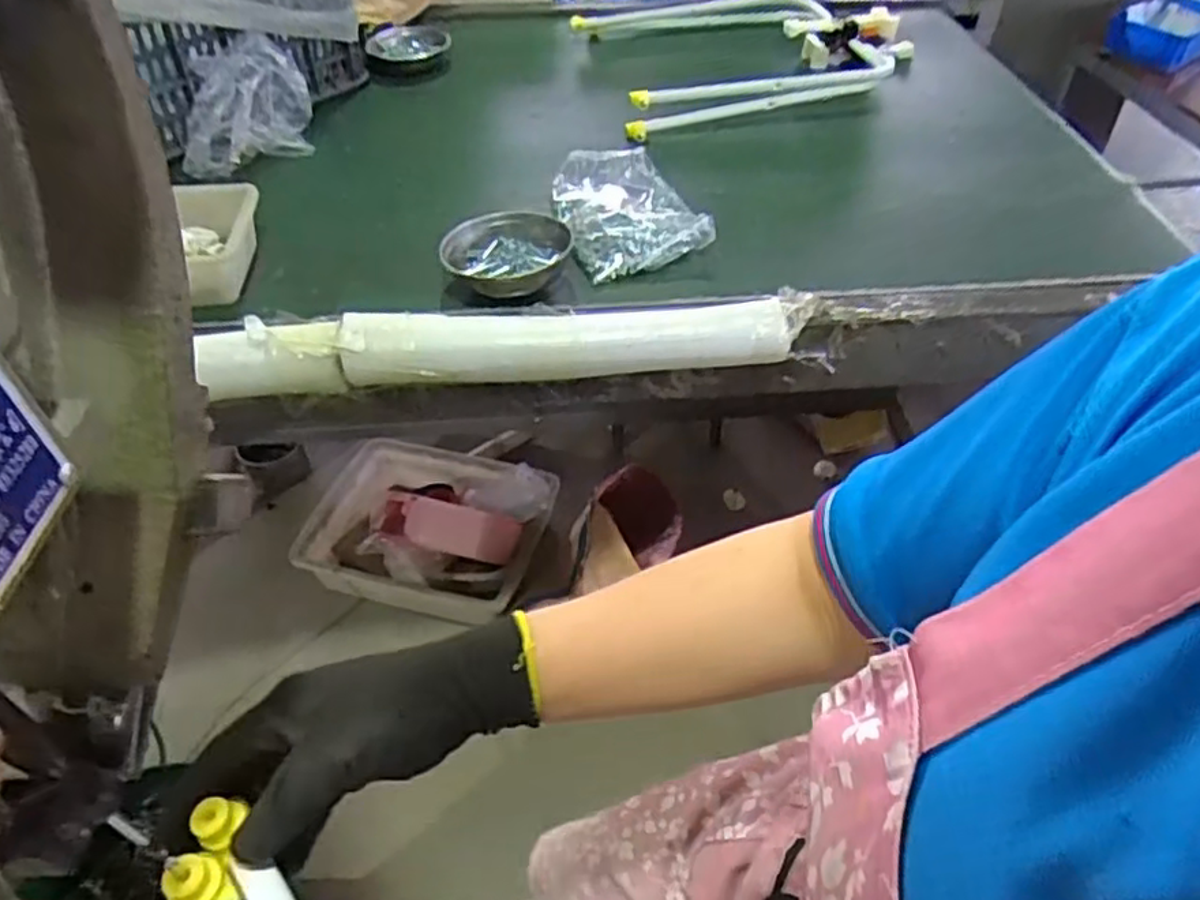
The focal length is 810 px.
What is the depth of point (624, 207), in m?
1.048
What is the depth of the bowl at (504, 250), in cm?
96.0
